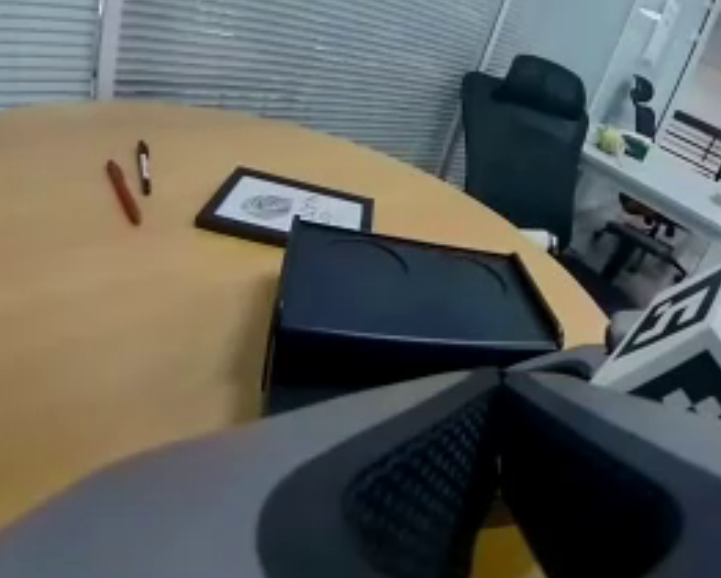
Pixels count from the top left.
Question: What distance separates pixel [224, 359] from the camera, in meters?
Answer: 0.368 meters

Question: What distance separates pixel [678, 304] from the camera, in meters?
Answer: 0.153 meters

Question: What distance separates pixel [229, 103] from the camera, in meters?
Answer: 0.902 meters

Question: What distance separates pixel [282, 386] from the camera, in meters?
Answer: 0.343 meters

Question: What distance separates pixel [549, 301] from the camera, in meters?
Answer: 0.532 meters

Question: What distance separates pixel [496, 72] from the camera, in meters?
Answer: 1.285 meters

